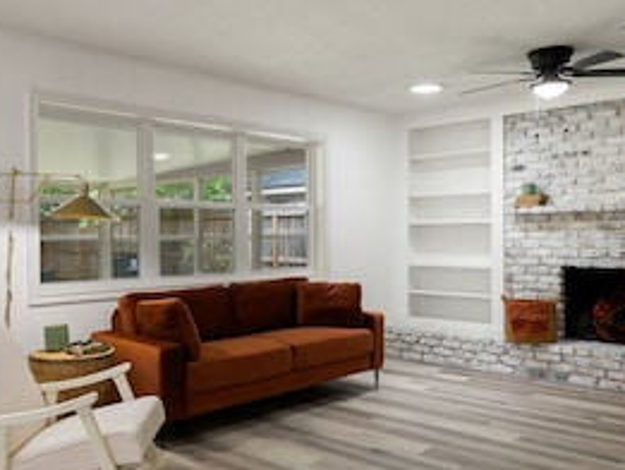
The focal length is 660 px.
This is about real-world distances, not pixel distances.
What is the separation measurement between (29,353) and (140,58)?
2.25 meters

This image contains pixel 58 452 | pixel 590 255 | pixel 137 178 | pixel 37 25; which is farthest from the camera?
pixel 590 255

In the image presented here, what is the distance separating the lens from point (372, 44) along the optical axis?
179 inches

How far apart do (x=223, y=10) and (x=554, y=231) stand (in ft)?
12.2

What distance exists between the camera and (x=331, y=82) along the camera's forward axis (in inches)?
222

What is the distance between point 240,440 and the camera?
397 centimetres

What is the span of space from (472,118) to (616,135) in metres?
1.33

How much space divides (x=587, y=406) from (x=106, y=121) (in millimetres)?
4080

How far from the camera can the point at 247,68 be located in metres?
5.12

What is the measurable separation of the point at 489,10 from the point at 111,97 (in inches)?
101

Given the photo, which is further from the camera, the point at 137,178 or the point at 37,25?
the point at 137,178

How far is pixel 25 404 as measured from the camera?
2987 mm

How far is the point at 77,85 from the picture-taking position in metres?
4.42

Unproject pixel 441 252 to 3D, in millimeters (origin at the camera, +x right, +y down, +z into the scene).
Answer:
(1353, 200, 7105)

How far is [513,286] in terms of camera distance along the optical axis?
6.29m

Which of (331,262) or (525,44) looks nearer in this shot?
(525,44)

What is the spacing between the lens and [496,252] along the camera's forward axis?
639 cm

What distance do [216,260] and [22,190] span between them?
183 cm

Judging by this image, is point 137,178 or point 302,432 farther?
point 137,178

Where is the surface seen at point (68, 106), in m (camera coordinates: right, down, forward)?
(-1.68, -0.87, 4.42)

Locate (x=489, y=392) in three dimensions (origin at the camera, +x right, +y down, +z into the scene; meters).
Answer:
(1.39, 1.25, 5.27)

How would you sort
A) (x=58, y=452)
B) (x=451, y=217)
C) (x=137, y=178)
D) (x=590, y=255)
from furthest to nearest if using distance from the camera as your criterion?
1. (x=451, y=217)
2. (x=590, y=255)
3. (x=137, y=178)
4. (x=58, y=452)

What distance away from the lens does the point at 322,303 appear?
214 inches
